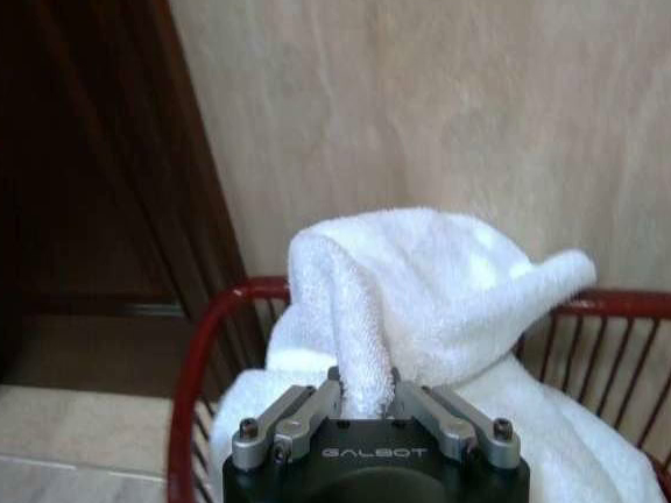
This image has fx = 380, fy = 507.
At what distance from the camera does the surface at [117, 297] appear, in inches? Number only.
23.0

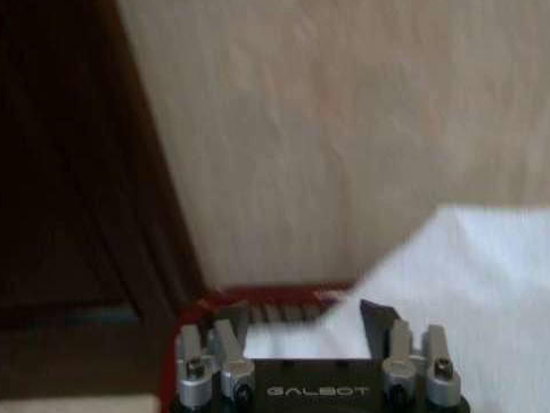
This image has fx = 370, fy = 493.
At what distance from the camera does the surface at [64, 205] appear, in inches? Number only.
19.5

